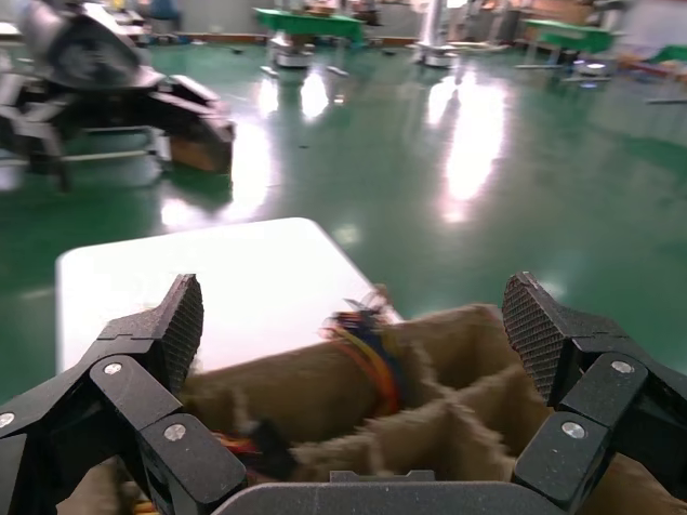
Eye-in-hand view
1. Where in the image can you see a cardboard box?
<441, 419>
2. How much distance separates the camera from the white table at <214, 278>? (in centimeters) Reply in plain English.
It's 92 centimeters away.
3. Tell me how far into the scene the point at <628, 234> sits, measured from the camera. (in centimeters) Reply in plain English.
Around 286 centimeters.
